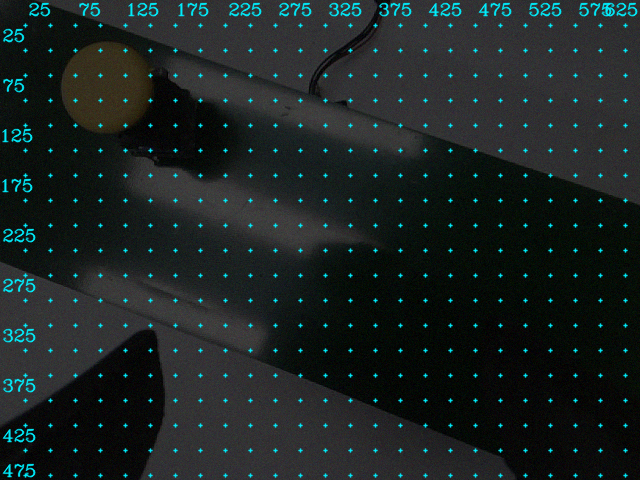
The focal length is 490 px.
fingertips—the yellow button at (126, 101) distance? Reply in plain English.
The gap from the gripper tips to the yellow button at (126, 101) is around 14.4 cm.
